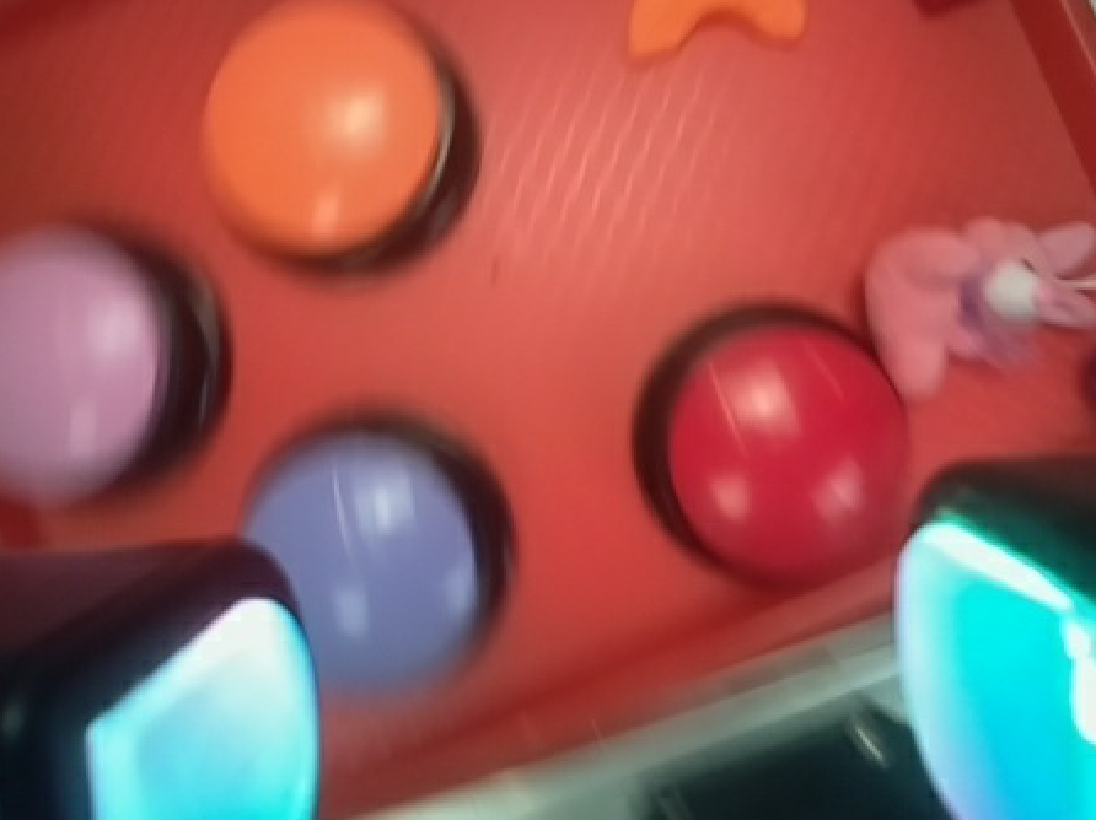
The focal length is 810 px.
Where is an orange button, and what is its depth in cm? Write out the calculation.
Pixel: (328, 109)
Edges: (205, 125), (448, 125)
Size in pixels = 448 − 205 = 243 px
True size ≈ 7.6 cm
Depth = focal length × true size / size in pixels = 810 × 7.6 / 243 = 25.3 cm
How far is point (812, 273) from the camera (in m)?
0.276
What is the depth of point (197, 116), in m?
0.280
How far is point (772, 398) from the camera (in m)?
0.233
